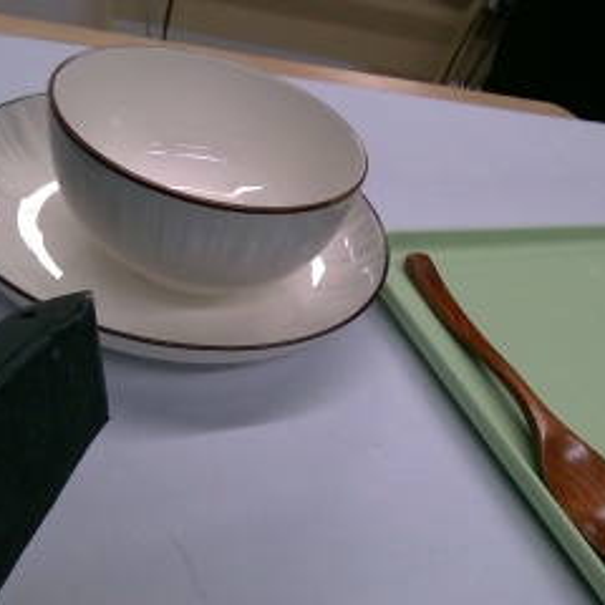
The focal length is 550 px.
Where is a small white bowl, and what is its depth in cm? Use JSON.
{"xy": [213, 162], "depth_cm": 24.6}
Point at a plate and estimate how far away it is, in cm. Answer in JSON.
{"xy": [8, 218], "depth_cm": 21.7}
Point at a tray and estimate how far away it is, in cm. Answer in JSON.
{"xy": [560, 291], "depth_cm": 33.3}
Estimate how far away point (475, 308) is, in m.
0.29
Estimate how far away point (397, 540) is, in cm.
18.1
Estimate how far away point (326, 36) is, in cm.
168.0
